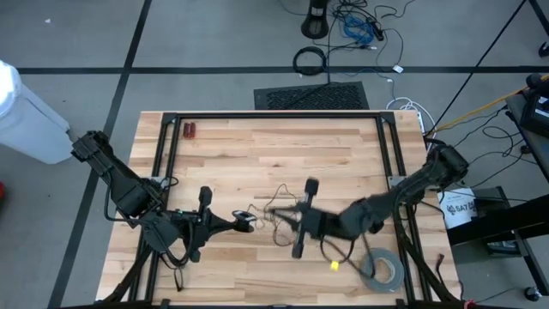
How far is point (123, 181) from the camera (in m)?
0.61
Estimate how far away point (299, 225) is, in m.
0.63
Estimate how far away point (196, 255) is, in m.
0.65
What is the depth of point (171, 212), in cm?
63.3
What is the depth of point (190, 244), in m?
0.59
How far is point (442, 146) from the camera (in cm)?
68.0
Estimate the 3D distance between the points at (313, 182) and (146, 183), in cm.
57.2
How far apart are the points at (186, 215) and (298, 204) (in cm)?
26.5
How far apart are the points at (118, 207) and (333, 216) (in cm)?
46.5
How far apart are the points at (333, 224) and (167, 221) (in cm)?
35.0
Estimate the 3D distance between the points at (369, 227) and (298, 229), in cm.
16.2
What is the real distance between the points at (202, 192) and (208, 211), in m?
0.06
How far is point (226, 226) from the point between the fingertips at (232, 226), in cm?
2.1
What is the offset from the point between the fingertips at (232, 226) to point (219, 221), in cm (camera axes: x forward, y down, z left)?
-2.9, -2.0, 3.0
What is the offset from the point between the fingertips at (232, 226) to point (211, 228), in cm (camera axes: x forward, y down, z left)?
-2.9, -0.1, 4.9
